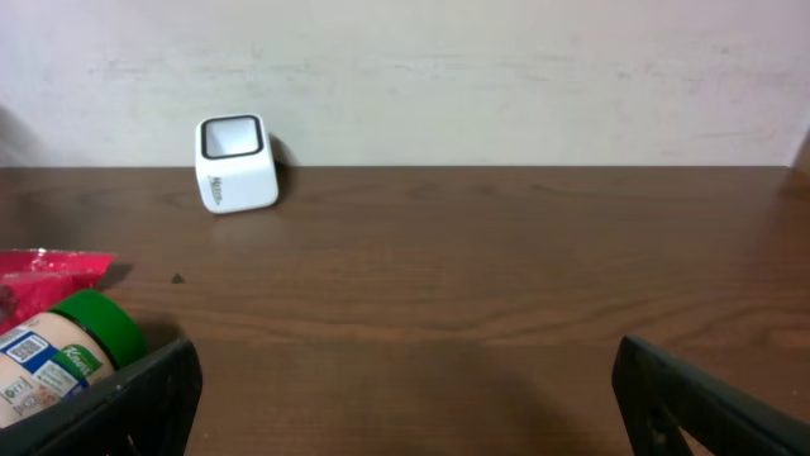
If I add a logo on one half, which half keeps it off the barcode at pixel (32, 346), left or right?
right
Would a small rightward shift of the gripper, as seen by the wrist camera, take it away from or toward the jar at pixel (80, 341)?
away from
